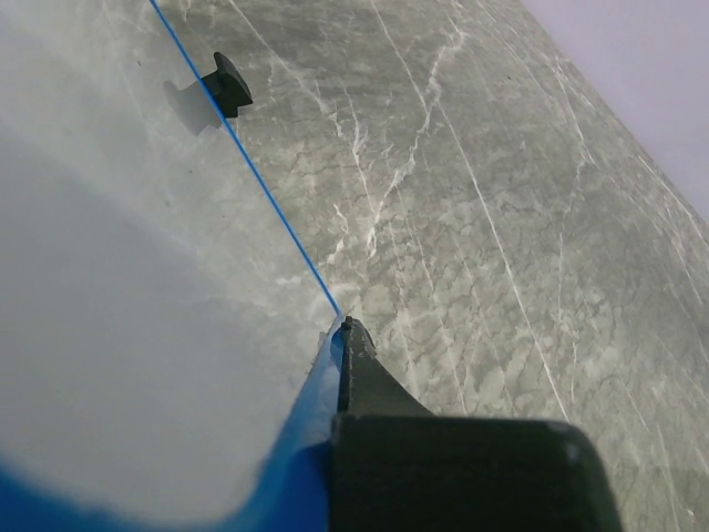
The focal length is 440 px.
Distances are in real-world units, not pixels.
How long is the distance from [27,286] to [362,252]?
0.496ft

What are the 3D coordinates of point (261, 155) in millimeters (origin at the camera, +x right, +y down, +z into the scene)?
(-51, -63, 241)

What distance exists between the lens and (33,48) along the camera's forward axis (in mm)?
194

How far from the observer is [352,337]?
4.67 inches

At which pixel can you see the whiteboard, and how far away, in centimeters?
[112,334], 15.4 centimeters

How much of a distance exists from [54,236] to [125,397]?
0.217 ft

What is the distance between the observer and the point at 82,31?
8.34 inches

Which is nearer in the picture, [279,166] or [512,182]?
[279,166]

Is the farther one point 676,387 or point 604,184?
point 604,184

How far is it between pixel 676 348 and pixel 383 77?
1.083 ft

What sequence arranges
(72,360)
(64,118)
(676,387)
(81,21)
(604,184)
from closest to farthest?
(72,360)
(64,118)
(81,21)
(676,387)
(604,184)

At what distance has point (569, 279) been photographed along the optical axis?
0.33 m

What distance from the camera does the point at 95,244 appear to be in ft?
0.55

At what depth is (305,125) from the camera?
0.27 metres

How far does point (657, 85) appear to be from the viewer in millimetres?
598

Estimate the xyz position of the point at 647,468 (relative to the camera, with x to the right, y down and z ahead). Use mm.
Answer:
(184, 125, 268)

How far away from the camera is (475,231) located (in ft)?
0.99

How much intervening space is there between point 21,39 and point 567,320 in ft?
1.15
